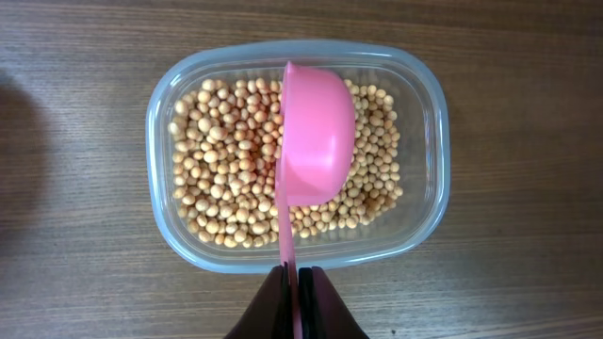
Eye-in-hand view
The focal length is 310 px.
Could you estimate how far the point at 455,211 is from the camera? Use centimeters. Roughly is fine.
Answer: approximately 25 cm
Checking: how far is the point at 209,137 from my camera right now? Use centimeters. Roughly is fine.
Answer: approximately 17 cm
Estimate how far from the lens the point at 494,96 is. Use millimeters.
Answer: approximately 252 mm
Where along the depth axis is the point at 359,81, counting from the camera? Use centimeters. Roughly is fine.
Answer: approximately 19 cm
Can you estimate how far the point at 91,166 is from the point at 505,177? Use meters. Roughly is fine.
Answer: approximately 0.32 m
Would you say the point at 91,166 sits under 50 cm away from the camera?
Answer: yes
